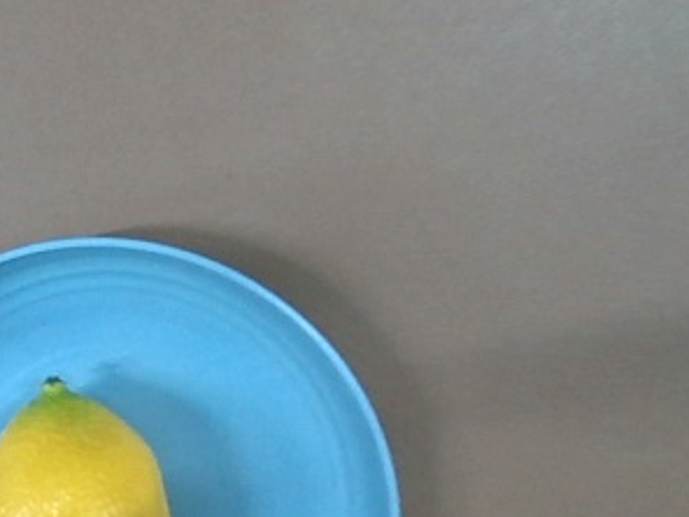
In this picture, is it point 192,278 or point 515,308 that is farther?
point 515,308

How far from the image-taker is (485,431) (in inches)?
12.67

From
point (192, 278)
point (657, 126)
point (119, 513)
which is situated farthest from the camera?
point (657, 126)

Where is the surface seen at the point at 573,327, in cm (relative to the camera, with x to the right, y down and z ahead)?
(7.7, 2.4, 31.9)

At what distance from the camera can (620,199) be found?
315mm

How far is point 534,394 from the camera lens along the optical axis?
32.1cm

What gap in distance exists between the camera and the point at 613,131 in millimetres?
312

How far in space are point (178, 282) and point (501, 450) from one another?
0.13 meters

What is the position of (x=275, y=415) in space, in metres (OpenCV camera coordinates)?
(-0.024, 0.054, 0.306)

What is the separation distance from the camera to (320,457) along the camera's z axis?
0.31m

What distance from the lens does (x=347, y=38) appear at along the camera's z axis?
0.30m

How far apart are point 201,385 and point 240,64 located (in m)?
0.11

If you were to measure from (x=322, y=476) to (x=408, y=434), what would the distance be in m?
0.04

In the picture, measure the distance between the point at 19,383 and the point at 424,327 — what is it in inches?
5.60

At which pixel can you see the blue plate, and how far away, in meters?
(266, 429), 0.307 meters

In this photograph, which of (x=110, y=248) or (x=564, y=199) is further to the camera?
(x=564, y=199)

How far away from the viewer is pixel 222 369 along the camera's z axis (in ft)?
1.00

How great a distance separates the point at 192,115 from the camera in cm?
30.4
